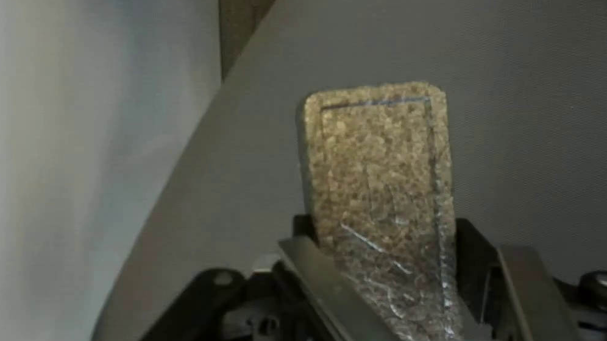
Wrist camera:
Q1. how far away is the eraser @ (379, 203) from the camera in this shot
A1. 15.6 centimetres or so.

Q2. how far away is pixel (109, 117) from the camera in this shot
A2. 59.0 centimetres or so.

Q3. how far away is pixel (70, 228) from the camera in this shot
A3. 50.6 centimetres or so.

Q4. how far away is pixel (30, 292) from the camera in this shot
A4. 44.1 centimetres or so.

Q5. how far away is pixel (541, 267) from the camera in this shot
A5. 12.5 centimetres or so.

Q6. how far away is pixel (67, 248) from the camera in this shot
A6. 49.8 centimetres or so.

